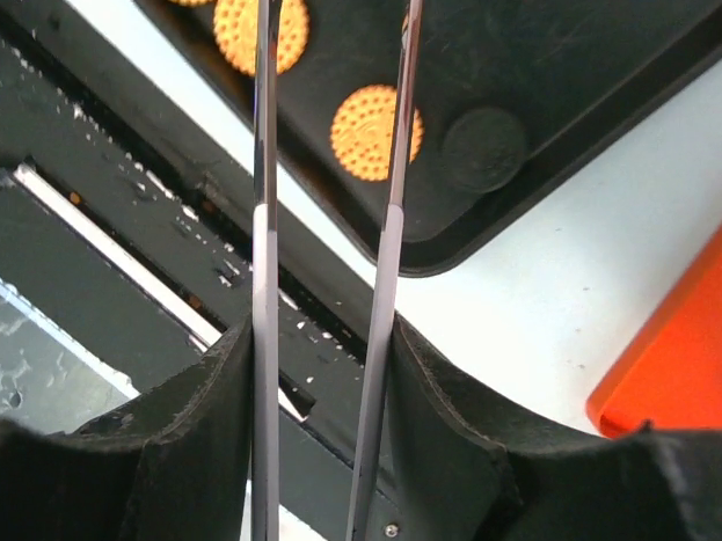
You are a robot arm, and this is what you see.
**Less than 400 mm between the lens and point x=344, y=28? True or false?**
True

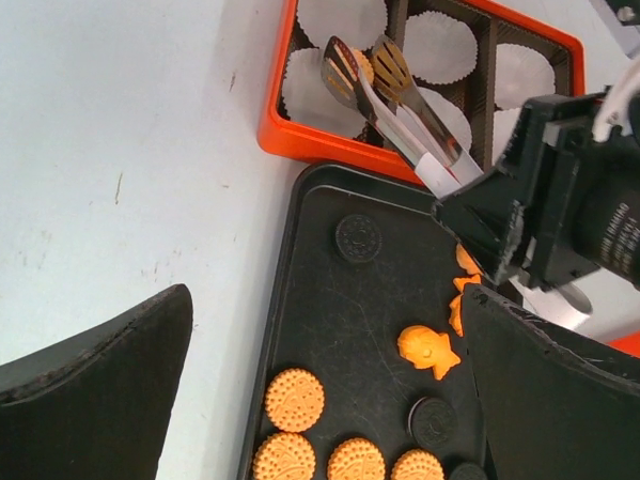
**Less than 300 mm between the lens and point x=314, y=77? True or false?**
False

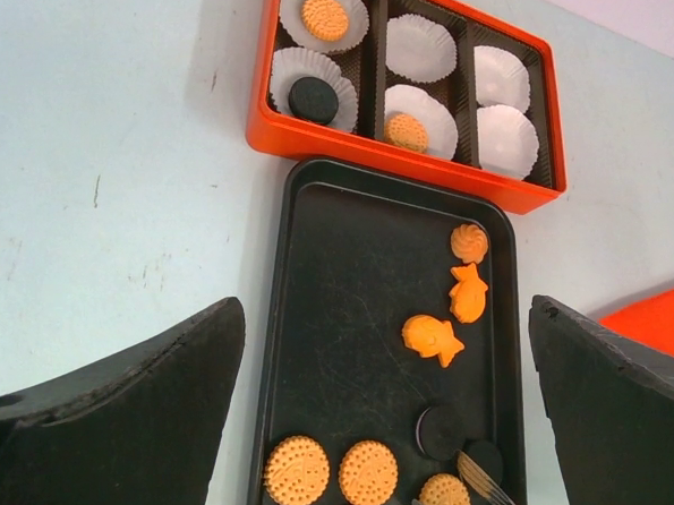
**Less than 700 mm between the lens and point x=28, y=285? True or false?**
True

